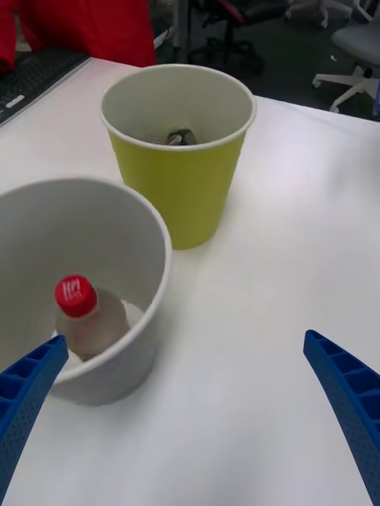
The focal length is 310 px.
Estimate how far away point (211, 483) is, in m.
0.359
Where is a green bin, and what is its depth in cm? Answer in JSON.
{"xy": [185, 182], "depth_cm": 39.9}
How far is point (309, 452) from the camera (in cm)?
37.9
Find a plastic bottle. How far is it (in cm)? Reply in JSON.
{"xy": [85, 317], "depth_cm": 29.6}
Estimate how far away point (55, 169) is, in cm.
64.7
